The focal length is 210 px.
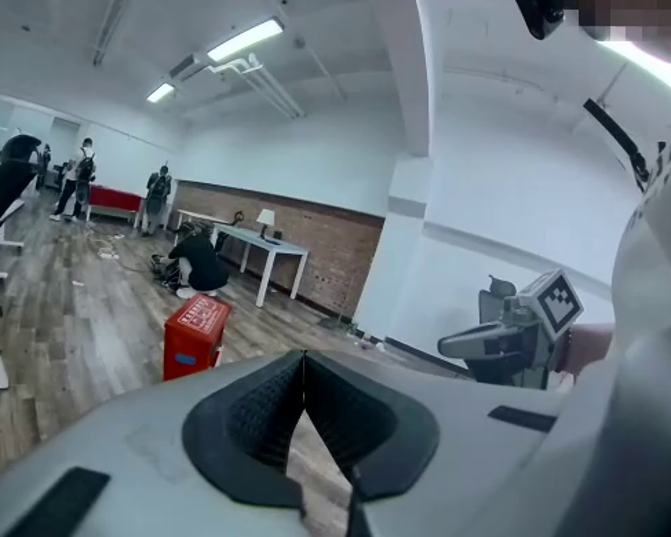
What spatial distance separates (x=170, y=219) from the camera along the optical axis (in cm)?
447.4

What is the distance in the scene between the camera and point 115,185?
9.912ft

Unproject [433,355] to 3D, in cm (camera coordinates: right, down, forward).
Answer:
(112.6, 99.6, 227.1)

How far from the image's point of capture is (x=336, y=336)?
228.7cm

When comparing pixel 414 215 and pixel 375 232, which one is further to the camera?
pixel 375 232

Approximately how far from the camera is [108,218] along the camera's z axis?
3.172 m

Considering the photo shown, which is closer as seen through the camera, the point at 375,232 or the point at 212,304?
the point at 212,304

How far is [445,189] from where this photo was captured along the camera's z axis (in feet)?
7.080

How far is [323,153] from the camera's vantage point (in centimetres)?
271.2

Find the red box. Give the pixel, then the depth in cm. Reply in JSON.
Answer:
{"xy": [196, 336], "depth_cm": 63.1}

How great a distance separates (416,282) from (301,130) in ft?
9.093

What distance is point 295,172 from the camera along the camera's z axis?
288.9cm

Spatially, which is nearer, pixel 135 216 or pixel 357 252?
pixel 357 252

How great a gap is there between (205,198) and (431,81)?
4.491 m

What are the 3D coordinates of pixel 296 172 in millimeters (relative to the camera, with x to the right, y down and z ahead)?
(-548, -1431, 2877)

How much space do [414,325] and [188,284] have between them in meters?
2.509

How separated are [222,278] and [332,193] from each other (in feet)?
5.743

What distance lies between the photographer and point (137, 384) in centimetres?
72.5
